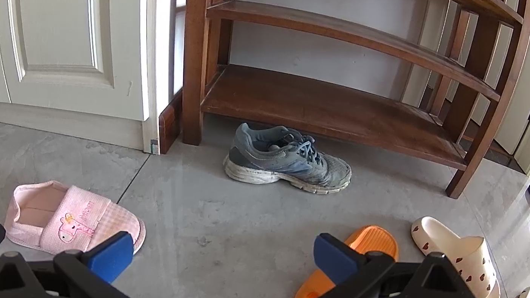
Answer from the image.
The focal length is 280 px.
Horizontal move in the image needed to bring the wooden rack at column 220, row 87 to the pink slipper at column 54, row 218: left.
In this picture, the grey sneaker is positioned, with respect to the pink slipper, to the right.
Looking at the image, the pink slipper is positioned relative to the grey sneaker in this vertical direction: down.
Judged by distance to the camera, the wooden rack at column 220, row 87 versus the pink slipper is farther.
